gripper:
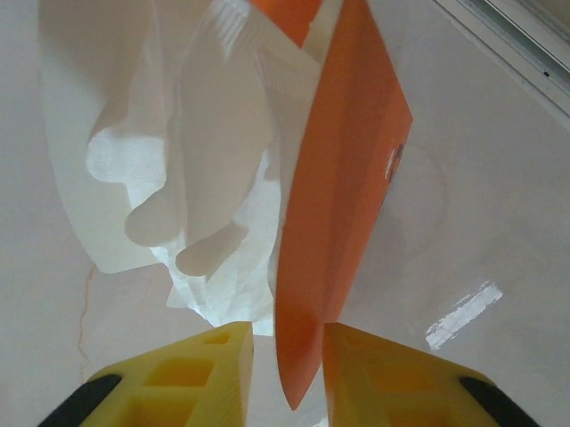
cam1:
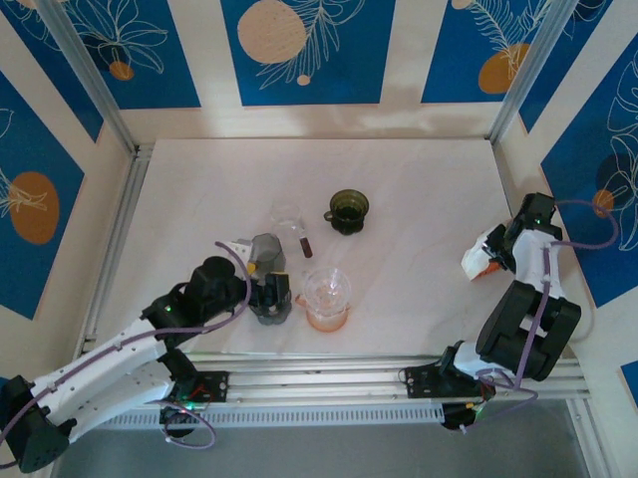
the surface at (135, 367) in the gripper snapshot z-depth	6.7 cm
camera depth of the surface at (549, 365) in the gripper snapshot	16.4 cm
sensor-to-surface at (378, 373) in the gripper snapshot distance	7.1 cm
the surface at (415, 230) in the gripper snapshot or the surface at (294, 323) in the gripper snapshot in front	The surface at (294, 323) in the gripper snapshot
